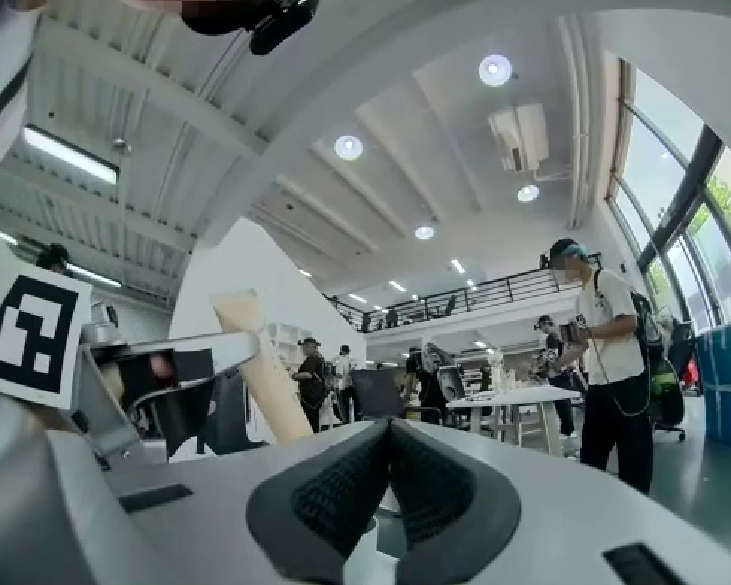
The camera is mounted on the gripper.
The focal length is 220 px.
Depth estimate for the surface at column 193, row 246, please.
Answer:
2.689 m from the camera.
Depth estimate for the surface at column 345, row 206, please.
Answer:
5.676 m from the camera.
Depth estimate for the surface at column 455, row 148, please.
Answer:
3.884 m from the camera.
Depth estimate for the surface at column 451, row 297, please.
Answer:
5.926 m from the camera.
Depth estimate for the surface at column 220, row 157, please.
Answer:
1.678 m from the camera.
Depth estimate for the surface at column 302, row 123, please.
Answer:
1.274 m from the camera.
